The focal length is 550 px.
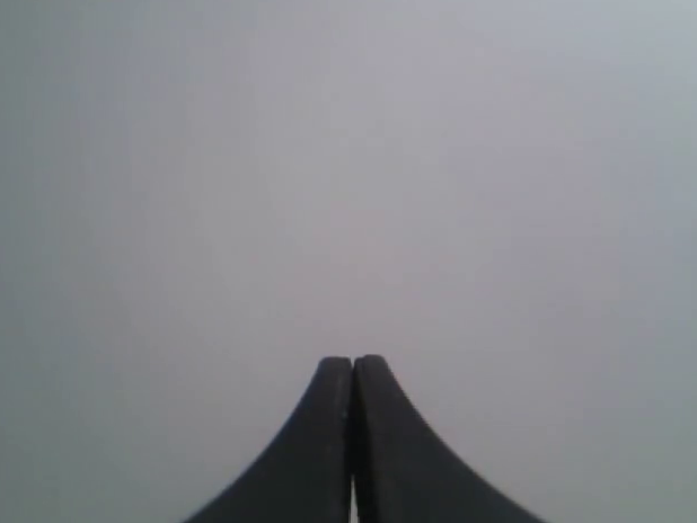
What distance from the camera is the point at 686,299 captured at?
0.392 metres

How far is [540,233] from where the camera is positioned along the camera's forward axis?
39.3 cm

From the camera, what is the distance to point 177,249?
1.294 ft

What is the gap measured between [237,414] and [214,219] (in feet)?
0.453

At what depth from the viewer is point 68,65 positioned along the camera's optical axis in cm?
39.5

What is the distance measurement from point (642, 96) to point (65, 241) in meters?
0.419

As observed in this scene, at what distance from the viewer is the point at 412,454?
0.263ft

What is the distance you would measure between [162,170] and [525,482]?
0.334m

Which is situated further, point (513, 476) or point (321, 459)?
point (513, 476)

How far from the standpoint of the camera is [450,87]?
1.290 feet

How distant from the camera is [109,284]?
39.5 cm

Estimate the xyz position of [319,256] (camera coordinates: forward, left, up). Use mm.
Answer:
(394, 20, 4)

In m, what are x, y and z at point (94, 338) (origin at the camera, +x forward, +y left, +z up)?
(0.396, 0.179, -0.054)

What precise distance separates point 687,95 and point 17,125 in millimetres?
474

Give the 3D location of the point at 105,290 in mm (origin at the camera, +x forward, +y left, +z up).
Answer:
(395, 171, -20)

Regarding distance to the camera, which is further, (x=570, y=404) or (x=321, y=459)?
(x=570, y=404)

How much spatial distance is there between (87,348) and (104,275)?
0.173 feet

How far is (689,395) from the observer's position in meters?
0.392

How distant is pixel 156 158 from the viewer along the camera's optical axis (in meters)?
0.394

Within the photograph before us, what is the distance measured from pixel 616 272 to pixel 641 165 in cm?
7.7
